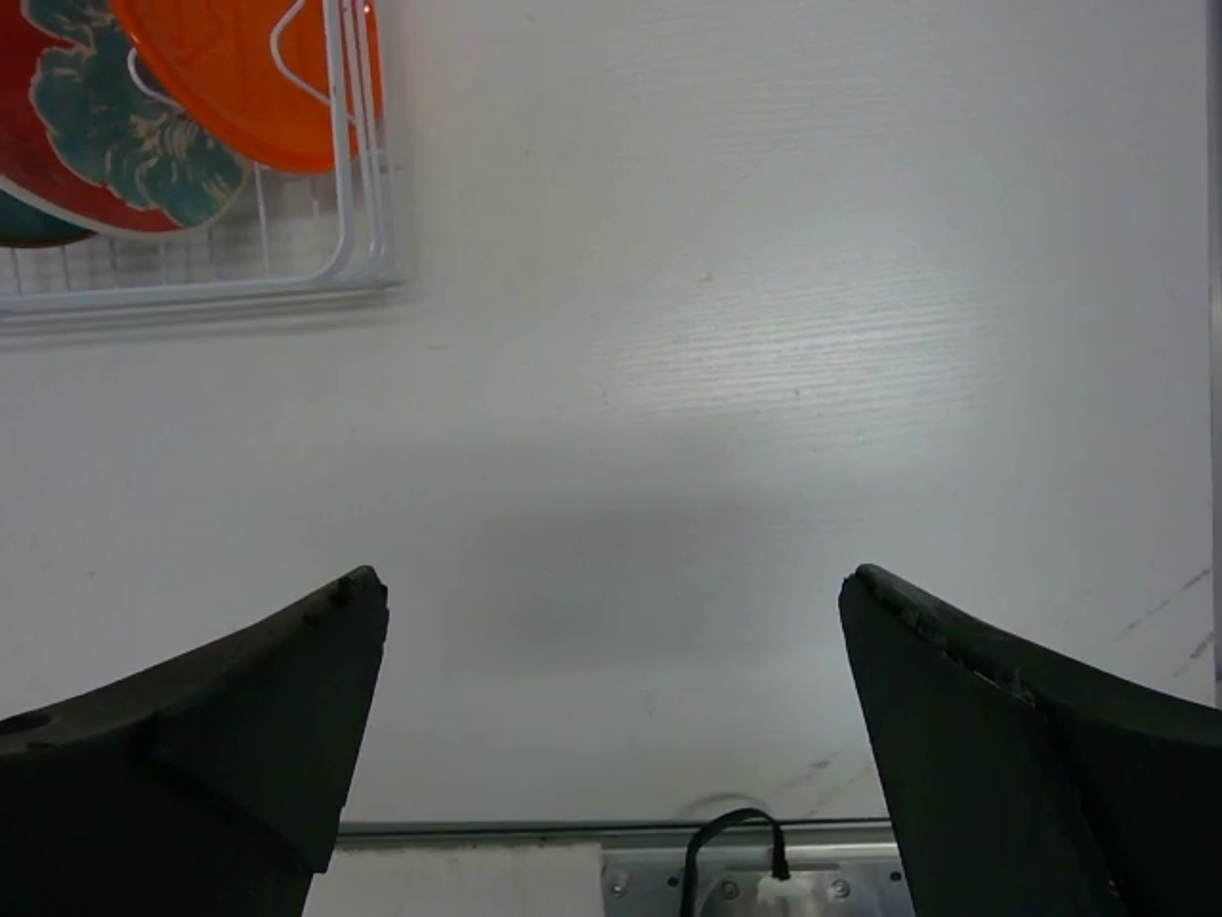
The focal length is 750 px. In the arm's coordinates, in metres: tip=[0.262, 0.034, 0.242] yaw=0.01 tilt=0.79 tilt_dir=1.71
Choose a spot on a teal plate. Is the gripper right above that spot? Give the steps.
Teal plate: at (27, 228)
Where the gripper would land: (675, 480)
Error right in the picture ≈ -0.328 m
Error up in the picture ≈ 0.133 m
Picture right, in the arm's axes = (cos(yaw), sin(yaw)) = (cos(0.01), sin(0.01)) = (1.000, 0.010)
Picture up, in the arm's axes = (-sin(yaw), cos(yaw)) = (-0.010, 1.000)
Move = error right × picture right + error up × picture up = -0.328 × (1.000, 0.010) + 0.133 × (-0.010, 1.000) = (-0.329, 0.130) m
Goal = tip + move = (0.262, 0.034) + (-0.329, 0.130) = (-0.067, 0.164) m
Distance to move = √((-0.329)² + 0.130²) = 0.354 m
Lined up (within 0.02 m)? 0.354 ≥ 0.02, so no
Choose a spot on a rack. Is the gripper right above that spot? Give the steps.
Rack: at (298, 237)
Where the gripper would land: (675, 480)
Error right in the picture ≈ -0.206 m
Error up in the picture ≈ 0.134 m
Picture right, in the arm's axes = (cos(yaw), sin(yaw)) = (cos(0.01), sin(0.01)) = (1.000, 0.010)
Picture up, in the arm's axes = (-sin(yaw), cos(yaw)) = (-0.010, 1.000)
Move = error right × picture right + error up × picture up = -0.206 × (1.000, 0.010) + 0.134 × (-0.010, 1.000) = (-0.207, 0.132) m
Goal = tip + move = (0.262, 0.034) + (-0.207, 0.132) = (0.055, 0.166) m
Distance to move = √((-0.207)² + 0.132²) = 0.246 m
Lined up (within 0.02 m)? 0.246 ≥ 0.02, so no
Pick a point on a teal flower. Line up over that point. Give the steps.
Teal flower: at (134, 144)
Where the gripper would land: (675, 480)
Error right in the picture ≈ -0.267 m
Error up in the picture ≈ 0.173 m
Picture right, in the arm's axes = (cos(yaw), sin(yaw)) = (cos(0.01), sin(0.01)) = (1.000, 0.010)
Picture up, in the arm's axes = (-sin(yaw), cos(yaw)) = (-0.010, 1.000)
Move = error right × picture right + error up × picture up = -0.267 × (1.000, 0.010) + 0.173 × (-0.010, 1.000) = (-0.269, 0.170) m
Goal = tip + move = (0.262, 0.034) + (-0.269, 0.170) = (-0.007, 0.204) m
Distance to move = √((-0.269)² + 0.170²) = 0.318 m
Already lined up (within 0.02 m)? 0.318 ≥ 0.02, so no
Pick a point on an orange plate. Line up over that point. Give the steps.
Orange plate: at (205, 48)
Where the gripper would land: (675, 480)
Error right in the picture ≈ -0.188 m
Error up in the picture ≈ 0.187 m
Picture right, in the arm's axes = (cos(yaw), sin(yaw)) = (cos(0.01), sin(0.01)) = (1.000, 0.010)
Picture up, in the arm's axes = (-sin(yaw), cos(yaw)) = (-0.010, 1.000)
Move = error right × picture right + error up × picture up = -0.188 × (1.000, 0.010) + 0.187 × (-0.010, 1.000) = (-0.190, 0.185) m
Goal = tip + move = (0.262, 0.034) + (-0.190, 0.185) = (0.072, 0.219) m
Distance to move = √((-0.190)² + 0.185²) = 0.265 m
Already lined up (within 0.02 m)? 0.265 ≥ 0.02, so no
